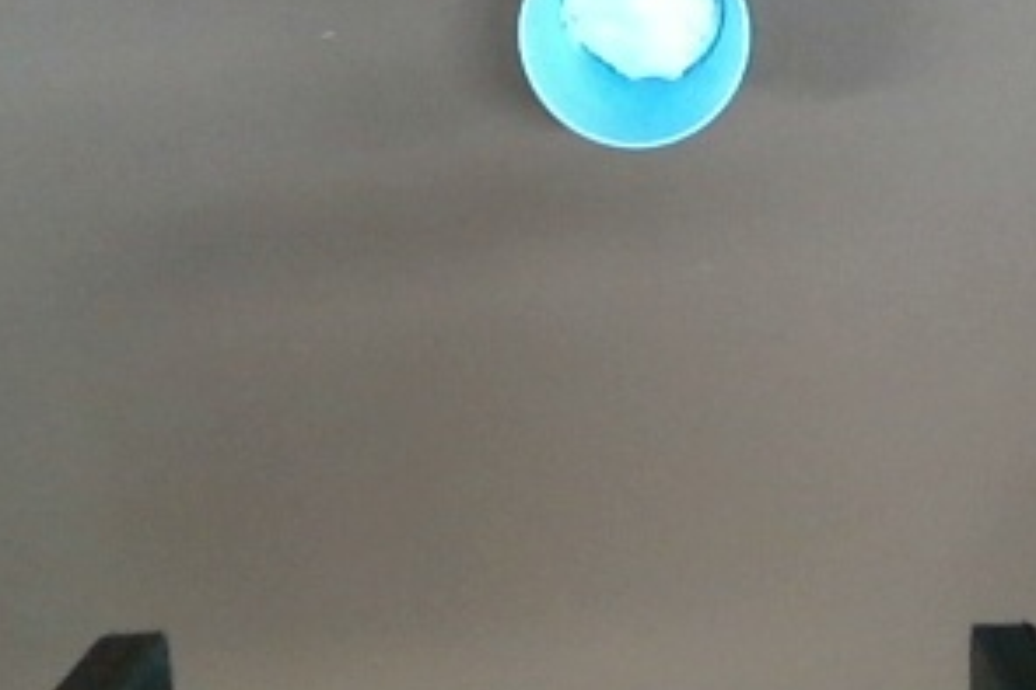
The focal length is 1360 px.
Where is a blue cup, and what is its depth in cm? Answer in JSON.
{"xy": [614, 110], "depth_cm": 50.7}
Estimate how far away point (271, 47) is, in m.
0.538
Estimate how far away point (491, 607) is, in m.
0.612
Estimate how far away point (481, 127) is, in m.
0.544
